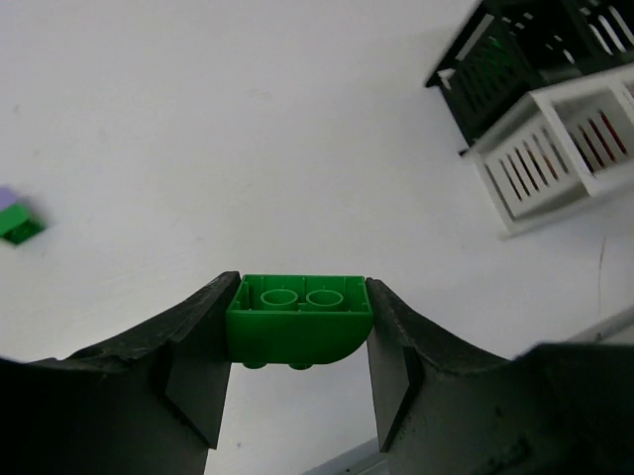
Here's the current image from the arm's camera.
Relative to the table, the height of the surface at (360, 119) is 0.0 cm.
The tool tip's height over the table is 24.1 cm.
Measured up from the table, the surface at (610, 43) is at 9.1 cm.
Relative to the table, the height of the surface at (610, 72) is 13.1 cm.
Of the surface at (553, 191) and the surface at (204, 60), the surface at (553, 191) is higher.
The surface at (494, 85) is 8.6 cm above the table.
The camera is 38.8 cm above the table.
